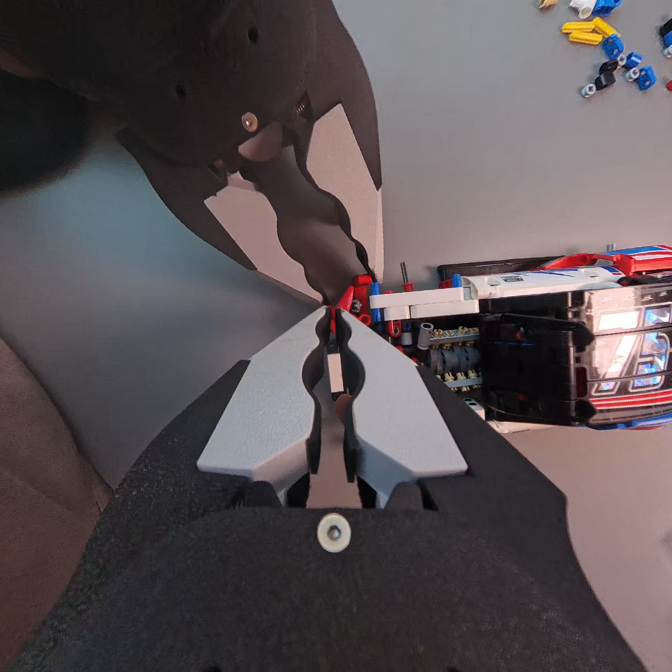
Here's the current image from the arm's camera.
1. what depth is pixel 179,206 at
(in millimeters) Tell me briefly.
Around 122 mm.
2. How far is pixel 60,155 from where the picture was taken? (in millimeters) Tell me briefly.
It's 177 mm away.
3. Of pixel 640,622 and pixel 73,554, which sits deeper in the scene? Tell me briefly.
The farther one is pixel 640,622.
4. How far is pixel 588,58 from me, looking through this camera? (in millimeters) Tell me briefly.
210 mm from the camera.
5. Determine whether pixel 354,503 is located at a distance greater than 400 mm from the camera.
No
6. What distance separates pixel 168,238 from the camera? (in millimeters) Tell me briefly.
190 mm.
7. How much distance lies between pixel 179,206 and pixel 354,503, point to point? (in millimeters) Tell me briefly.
Looks like 220 mm.
